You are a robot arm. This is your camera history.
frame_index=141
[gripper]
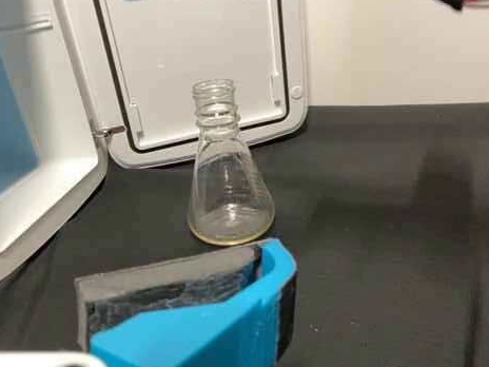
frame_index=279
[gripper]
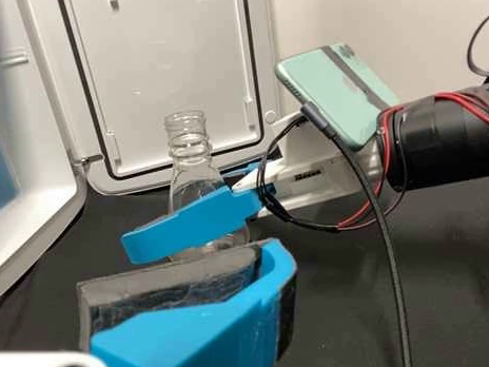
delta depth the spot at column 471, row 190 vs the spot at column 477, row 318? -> 0.166 metres.
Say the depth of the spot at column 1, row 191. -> 0.542 metres.
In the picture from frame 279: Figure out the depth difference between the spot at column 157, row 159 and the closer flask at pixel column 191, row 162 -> 0.210 metres.
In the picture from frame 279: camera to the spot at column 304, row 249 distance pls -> 0.423 metres.
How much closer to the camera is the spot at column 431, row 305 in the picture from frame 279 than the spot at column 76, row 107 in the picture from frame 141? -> 0.208 metres.
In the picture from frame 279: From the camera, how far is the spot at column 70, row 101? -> 0.554 metres.
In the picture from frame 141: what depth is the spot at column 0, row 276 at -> 0.384 metres.
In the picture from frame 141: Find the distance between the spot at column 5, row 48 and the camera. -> 0.520 metres.
